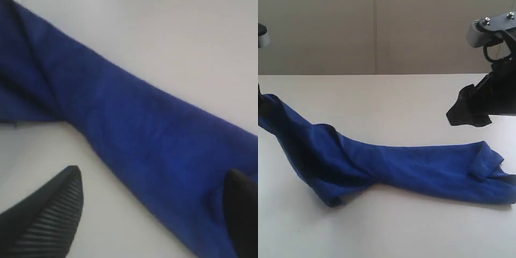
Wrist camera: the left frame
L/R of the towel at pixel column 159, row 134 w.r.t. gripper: Right.
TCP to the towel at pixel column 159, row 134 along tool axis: 0.20 meters.
